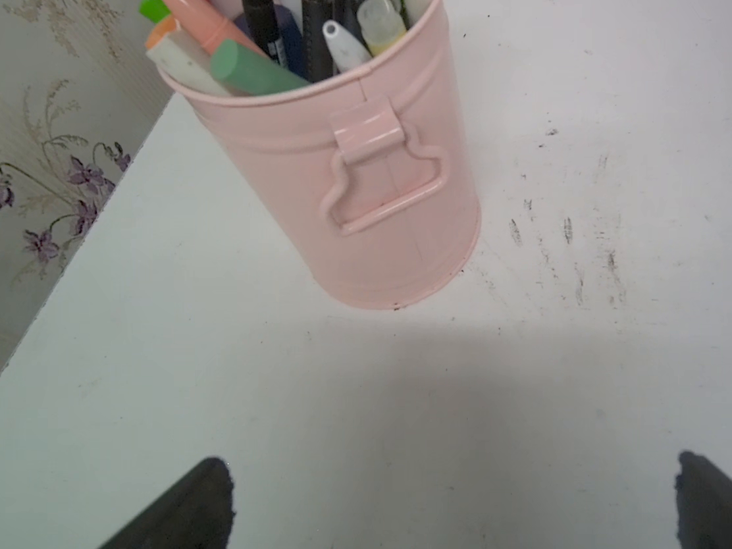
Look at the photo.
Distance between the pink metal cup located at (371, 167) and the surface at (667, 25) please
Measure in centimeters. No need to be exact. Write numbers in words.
twenty-five centimetres
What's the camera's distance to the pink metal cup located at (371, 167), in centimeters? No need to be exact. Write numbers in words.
fourteen centimetres
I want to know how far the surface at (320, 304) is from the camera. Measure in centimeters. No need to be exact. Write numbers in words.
twenty-two centimetres
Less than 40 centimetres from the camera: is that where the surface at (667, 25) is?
yes
